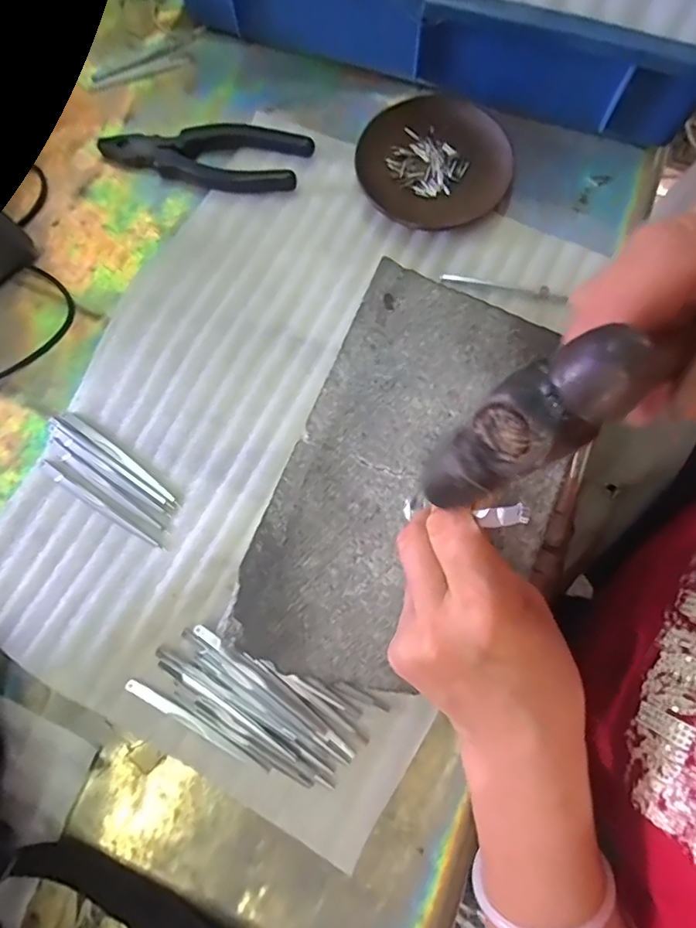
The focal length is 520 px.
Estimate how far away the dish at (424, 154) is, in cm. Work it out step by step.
Edges: (354, 163), (513, 163)
True size across the view ≈ 12.1 cm
Size in pixels = 513 - 354 = 159 px
Distance from the camera = focal length * true size / size in pixels = 520 * 12.1 / 159 = 39.6 cm
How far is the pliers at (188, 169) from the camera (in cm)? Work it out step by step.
Edges: (97, 148), (293, 173)
True size across the view ≈ 15.3 cm
Size in pixels = sqrt((293 - 97)^2 + (173 - 148)^2) = 198 px
Distance from the camera = focal length * true size / size in pixels = 520 * 15.3 / 198 = 40.2 cm
